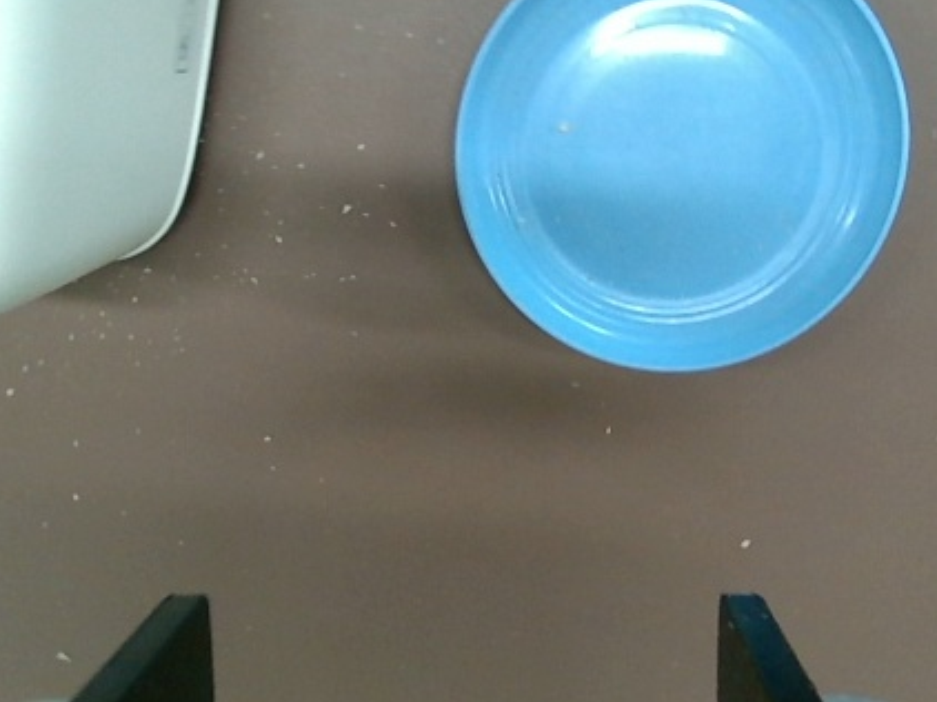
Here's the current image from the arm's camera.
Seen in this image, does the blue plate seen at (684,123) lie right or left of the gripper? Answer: Right.
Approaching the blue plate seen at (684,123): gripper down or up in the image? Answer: Up.
